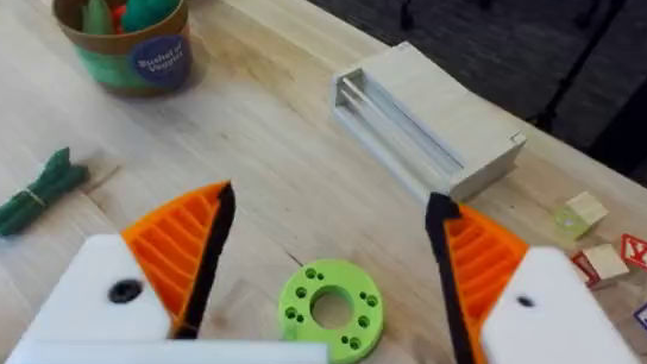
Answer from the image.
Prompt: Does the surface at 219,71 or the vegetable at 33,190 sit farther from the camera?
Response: surface at 219,71

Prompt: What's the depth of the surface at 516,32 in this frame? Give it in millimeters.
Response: 2040

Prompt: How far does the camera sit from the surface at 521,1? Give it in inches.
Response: 86.5

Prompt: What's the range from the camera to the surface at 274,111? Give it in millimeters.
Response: 514

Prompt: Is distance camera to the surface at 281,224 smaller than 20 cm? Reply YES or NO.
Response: NO

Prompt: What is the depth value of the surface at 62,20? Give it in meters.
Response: 0.455

